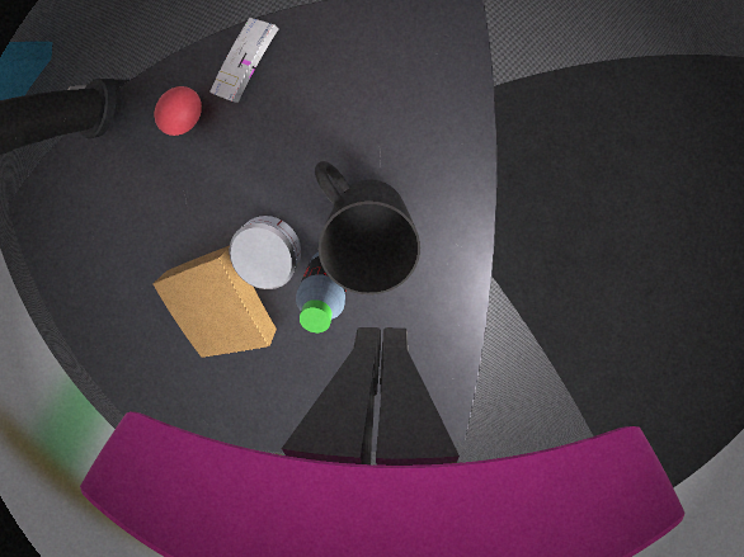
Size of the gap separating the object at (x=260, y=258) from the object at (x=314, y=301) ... 12 mm
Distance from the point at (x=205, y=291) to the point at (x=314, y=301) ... 174 mm
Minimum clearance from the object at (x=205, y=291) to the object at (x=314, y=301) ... 87 mm
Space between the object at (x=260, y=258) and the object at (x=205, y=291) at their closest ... 6 mm
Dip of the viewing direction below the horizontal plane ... 60°
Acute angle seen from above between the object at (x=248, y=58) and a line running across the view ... 61°
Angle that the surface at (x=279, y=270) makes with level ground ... 0°
